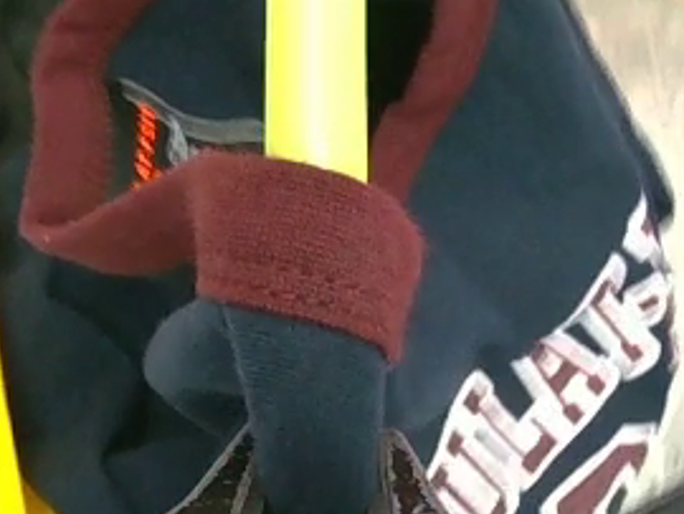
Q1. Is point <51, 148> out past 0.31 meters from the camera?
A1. no

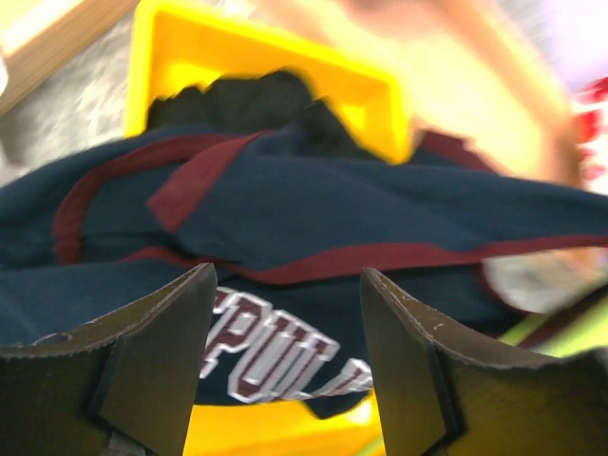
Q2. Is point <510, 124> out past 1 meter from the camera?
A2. no

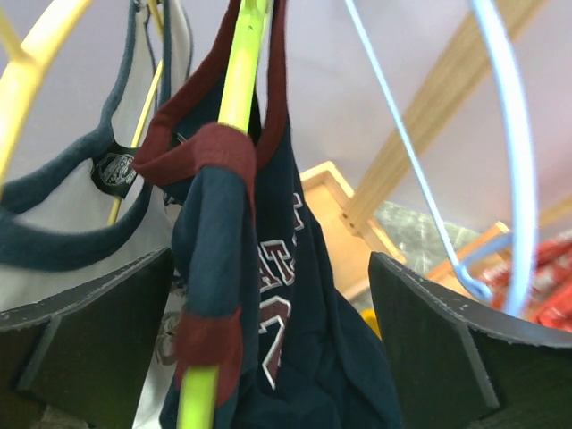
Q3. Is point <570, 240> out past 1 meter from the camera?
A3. no

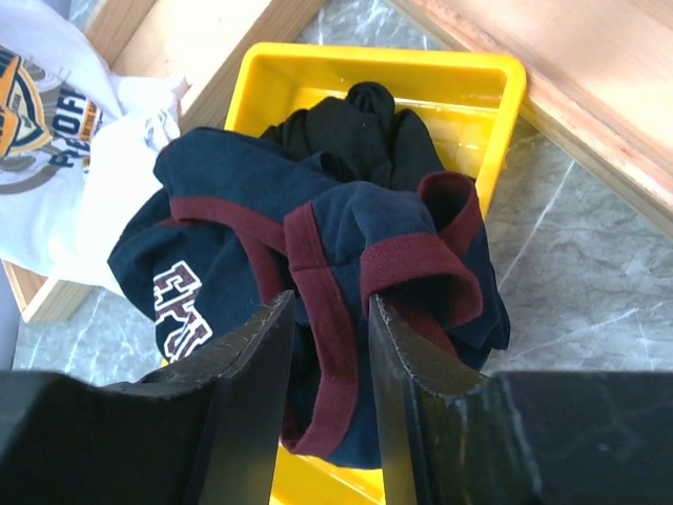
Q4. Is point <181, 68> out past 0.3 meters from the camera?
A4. yes

